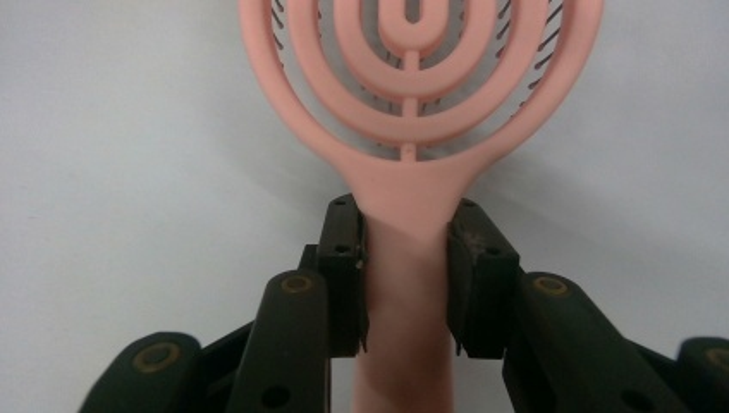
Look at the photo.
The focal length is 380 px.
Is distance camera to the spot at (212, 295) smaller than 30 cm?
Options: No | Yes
Yes
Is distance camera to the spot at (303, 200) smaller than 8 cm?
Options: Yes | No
No
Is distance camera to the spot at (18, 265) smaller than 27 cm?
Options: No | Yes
Yes
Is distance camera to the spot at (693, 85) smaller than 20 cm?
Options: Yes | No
Yes
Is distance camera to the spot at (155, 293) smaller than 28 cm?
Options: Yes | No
Yes
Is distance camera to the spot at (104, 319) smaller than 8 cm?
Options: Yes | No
No
